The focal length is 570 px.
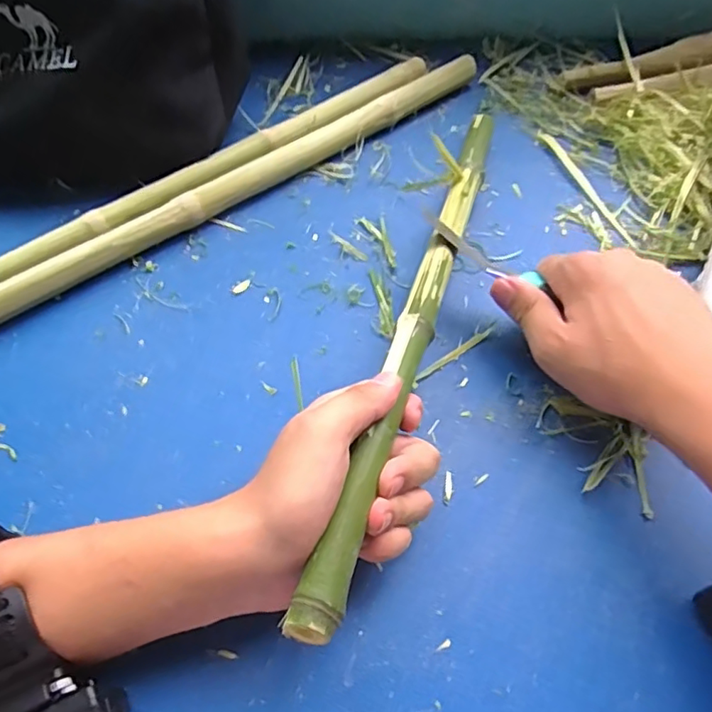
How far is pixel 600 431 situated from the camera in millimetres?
363

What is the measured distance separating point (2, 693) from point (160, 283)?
0.268m

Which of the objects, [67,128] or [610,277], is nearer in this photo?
[610,277]

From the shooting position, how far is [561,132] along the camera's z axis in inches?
20.71

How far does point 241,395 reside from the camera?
1.163ft

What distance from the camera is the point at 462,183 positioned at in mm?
434

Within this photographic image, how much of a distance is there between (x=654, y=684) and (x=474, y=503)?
0.128m

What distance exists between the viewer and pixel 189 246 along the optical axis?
0.417m

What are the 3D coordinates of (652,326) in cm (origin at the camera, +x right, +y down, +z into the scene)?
(15.2, -1.1, 31.6)

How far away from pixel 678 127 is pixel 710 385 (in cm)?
30.6

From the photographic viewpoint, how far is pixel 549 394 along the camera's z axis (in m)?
0.378

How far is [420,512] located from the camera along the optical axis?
285mm

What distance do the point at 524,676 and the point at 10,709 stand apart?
0.244m

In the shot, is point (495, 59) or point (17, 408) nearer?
point (17, 408)

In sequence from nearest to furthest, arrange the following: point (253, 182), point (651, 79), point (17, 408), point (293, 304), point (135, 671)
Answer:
point (135, 671), point (17, 408), point (293, 304), point (253, 182), point (651, 79)

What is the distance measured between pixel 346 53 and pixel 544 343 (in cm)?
34.6

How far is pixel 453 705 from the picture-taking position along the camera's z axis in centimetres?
26.4

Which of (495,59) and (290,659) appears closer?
(290,659)

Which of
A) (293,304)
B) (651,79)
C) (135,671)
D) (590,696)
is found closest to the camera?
(135,671)

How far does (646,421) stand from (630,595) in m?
0.097

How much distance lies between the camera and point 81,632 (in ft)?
0.703

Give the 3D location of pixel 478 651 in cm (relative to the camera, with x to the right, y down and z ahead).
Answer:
(6.4, 15.5, 28.0)

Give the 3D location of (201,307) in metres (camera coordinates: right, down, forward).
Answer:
(-0.106, -0.030, 0.391)
